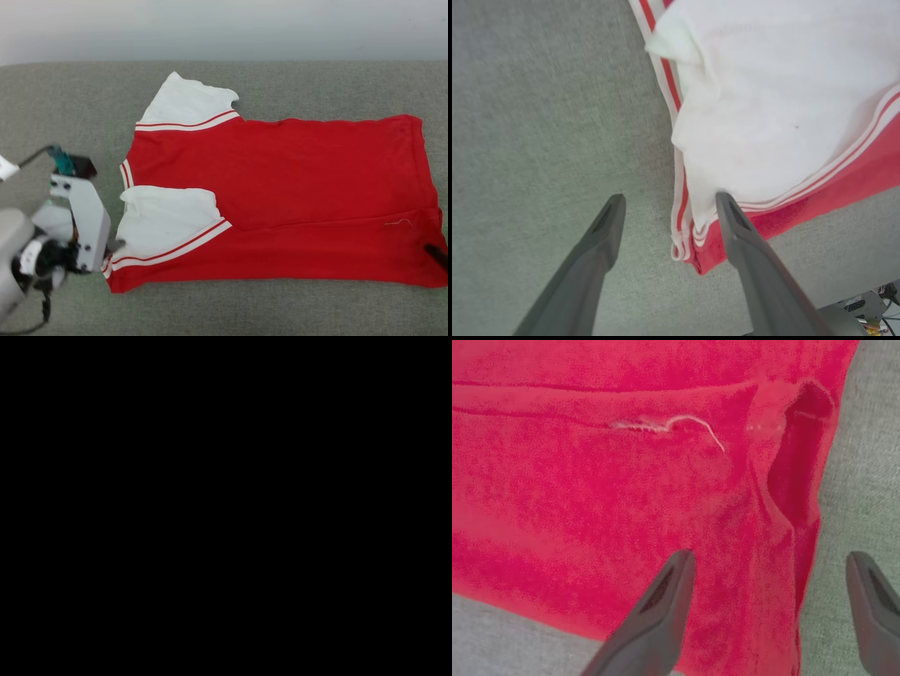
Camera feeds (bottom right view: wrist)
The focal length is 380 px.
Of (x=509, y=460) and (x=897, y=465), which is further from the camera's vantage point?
(x=509, y=460)

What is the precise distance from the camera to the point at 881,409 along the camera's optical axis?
0.364ft

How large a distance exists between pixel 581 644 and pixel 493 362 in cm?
10.8

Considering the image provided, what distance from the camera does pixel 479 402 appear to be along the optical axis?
15.5cm

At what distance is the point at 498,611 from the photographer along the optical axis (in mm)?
161

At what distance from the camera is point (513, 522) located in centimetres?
15.3

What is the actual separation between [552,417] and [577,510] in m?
0.034

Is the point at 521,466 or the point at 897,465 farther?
the point at 521,466

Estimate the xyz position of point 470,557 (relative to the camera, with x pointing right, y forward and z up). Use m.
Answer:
(-0.074, 0.161, -0.018)

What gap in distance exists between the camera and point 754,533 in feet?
0.393

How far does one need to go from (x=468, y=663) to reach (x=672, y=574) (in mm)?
114

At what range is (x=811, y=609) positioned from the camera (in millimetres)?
119

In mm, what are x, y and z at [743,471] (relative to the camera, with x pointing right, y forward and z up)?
(21, 120, 11)

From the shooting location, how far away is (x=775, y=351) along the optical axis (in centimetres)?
11.7

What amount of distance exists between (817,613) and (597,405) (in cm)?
10.1

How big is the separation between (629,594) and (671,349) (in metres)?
0.084

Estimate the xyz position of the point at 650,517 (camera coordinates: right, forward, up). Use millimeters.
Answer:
(-8, 134, -3)

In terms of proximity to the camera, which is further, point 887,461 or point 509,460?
point 509,460

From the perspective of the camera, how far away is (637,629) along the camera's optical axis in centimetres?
8.2

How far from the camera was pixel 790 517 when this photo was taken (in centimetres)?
11.4
